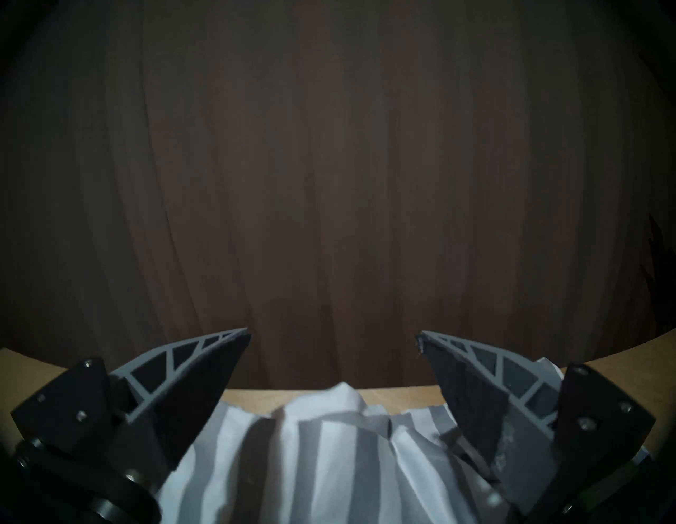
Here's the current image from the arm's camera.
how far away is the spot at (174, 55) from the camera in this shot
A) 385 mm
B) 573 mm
B) 573 mm
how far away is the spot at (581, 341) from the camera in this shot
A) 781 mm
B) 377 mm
A) 781 mm
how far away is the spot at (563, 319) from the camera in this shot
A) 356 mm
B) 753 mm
B) 753 mm
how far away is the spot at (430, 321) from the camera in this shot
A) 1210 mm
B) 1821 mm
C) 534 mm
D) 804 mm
D) 804 mm
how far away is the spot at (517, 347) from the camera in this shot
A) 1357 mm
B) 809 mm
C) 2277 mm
B) 809 mm
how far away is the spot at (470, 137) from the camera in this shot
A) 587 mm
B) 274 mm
A) 587 mm
